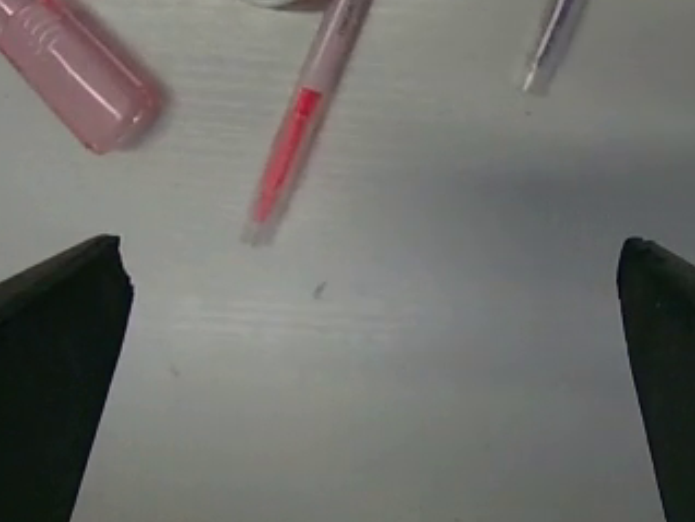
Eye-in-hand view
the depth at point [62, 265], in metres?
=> 0.131 metres
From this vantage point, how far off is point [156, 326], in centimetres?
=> 28.9 centimetres
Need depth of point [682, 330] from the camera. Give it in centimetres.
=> 11.6 centimetres
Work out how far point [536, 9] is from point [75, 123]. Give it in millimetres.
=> 142 millimetres
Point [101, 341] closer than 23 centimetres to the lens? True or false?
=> true
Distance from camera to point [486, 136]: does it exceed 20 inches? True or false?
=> false
